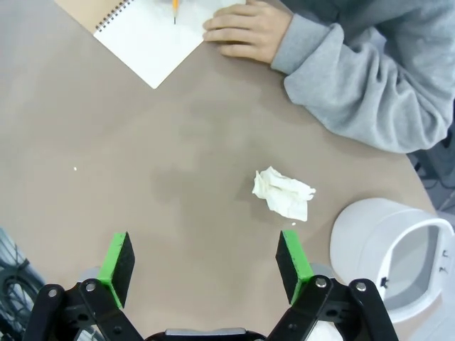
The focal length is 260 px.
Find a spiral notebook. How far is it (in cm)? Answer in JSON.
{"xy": [138, 30], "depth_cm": 31.2}
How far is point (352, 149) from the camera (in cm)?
34.4
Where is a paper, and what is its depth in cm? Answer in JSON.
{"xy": [286, 195], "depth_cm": 32.3}
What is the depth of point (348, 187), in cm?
35.0
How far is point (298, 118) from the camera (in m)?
0.336
